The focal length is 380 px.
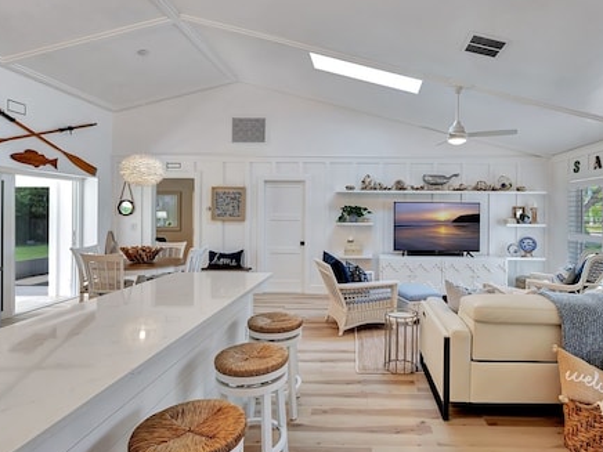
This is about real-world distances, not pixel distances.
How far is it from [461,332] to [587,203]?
161 inches

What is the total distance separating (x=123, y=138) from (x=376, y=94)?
4.42 metres

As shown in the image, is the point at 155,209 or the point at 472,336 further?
the point at 155,209

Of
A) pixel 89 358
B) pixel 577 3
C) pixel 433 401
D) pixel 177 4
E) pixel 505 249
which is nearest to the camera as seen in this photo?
pixel 89 358

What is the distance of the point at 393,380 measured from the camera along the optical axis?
3.26 m

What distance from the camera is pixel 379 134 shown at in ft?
21.0

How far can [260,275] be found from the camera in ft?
9.53

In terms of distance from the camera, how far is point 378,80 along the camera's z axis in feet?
16.4

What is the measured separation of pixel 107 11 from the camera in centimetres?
412

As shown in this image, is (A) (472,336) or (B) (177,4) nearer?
(A) (472,336)

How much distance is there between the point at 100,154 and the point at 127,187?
658 millimetres

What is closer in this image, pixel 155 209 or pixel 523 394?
pixel 523 394

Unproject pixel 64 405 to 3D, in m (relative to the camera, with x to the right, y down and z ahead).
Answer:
(-0.56, 0.43, 1.03)

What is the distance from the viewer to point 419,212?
614cm

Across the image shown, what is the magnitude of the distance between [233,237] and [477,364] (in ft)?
16.6

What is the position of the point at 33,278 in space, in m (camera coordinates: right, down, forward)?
(-5.07, 0.99, 8.26)

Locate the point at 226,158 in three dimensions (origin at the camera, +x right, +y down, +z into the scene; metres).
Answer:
(-1.25, -1.19, 6.84)

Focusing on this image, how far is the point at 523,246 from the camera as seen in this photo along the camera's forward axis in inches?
234

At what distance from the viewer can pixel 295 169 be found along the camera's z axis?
6.67 metres

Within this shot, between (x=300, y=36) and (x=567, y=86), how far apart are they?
2724 millimetres

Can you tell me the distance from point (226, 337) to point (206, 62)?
175 inches

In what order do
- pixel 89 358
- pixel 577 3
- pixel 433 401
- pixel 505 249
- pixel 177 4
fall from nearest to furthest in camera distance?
pixel 89 358 < pixel 577 3 < pixel 433 401 < pixel 177 4 < pixel 505 249

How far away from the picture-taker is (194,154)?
6.90 meters
